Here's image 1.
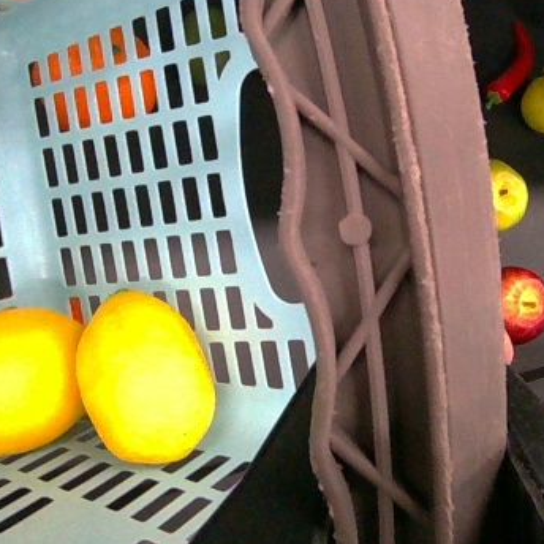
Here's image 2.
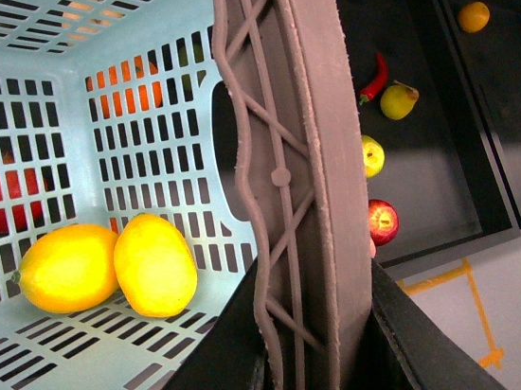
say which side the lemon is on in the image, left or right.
left
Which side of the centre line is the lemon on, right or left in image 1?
left
